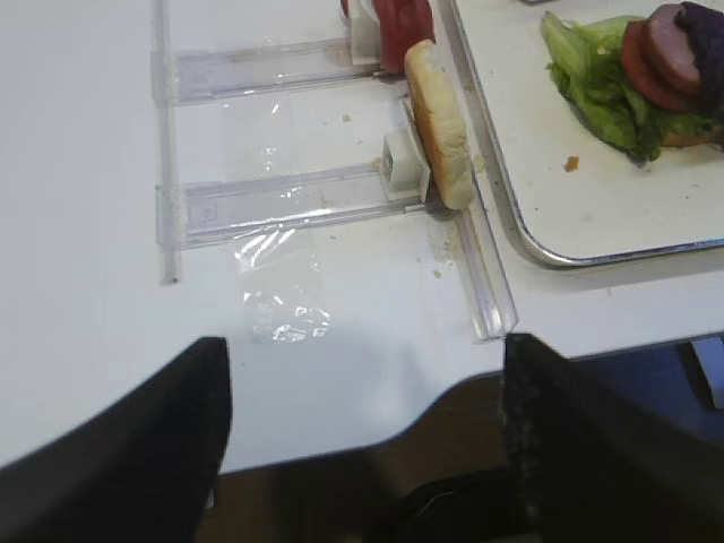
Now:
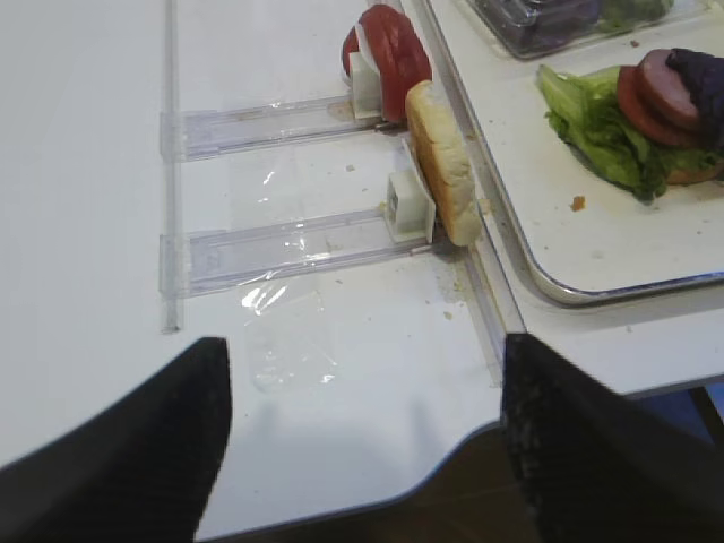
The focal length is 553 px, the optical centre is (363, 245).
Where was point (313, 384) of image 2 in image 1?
[308, 336]
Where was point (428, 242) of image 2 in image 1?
[421, 201]
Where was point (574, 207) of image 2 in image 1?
[567, 167]
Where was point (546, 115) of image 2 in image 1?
[548, 67]
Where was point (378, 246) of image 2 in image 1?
[372, 203]
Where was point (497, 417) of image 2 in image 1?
[477, 372]
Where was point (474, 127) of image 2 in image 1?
[473, 80]
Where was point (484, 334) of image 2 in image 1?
[471, 292]
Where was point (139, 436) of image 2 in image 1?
on the gripper
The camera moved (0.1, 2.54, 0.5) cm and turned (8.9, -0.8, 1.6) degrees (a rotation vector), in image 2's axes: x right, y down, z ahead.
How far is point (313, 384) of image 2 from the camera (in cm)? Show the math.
Match in image 1: (308, 336)
Lens distortion: small
Without the rotation = (308, 336) rotated by (-8.9, 0.8, -1.6) degrees = (318, 429)
Parallax in y = 429 - 384 = 45 px
Pixels from centre = 429 - 245 = 184 px
Depth = (focal length * move down - pixels from centre * move ahead) / parallax = (553 * 2.54 - 184 * 0.5) / 45 = (1404.62 - 92) / 45 = 1312.62 / 45 = 29.2 cm
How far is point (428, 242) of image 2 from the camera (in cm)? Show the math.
Match in image 1: (421, 201)
Lens distortion: small
Without the rotation = (421, 201) rotated by (-8.9, 0.8, -1.6) degrees = (429, 285)
Parallax in y = 285 - 242 = 43 px
Pixels from centre = 285 - 245 = 40 px
Depth = (focal length * move down - pixels from centre * move ahead) / parallax = (553 * 2.54 - 40 * 0.5) / 43 = (1404.62 - 20) / 43 = 1384.62 / 43 = 32.2 cm
